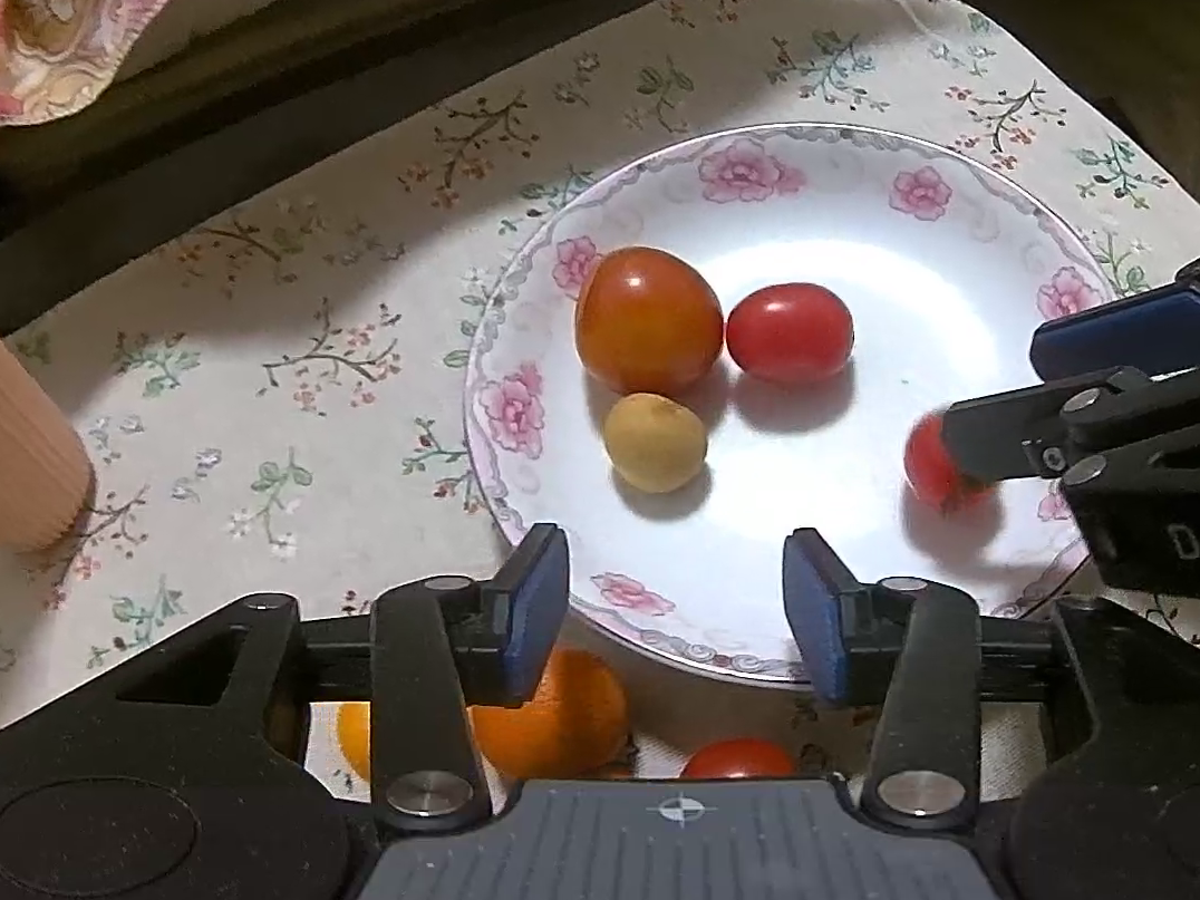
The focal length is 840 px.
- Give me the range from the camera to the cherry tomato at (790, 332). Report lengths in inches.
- 8.7 in
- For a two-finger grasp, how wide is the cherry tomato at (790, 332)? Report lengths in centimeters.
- 3.5 cm
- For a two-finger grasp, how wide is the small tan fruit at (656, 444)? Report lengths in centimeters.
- 2.9 cm
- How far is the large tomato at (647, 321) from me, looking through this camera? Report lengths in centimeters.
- 21.9 cm
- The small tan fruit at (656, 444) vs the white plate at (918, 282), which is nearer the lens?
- The small tan fruit
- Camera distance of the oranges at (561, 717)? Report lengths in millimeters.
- 167 mm
